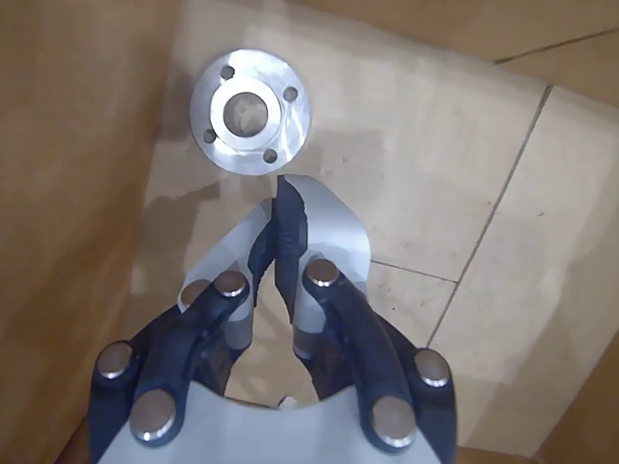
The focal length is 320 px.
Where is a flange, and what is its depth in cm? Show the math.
Pixel: (251, 111)
Endpoints: (249, 49), (249, 174)
Apparent size = 174 - 49 = 125 px
Real size ≈ 5.8 cm
Depth = focal length · real size / apparent size = 320 · 5.8 / 125 = 14.8 cm
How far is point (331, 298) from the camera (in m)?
0.080
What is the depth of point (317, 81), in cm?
14.8
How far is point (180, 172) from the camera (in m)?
0.161
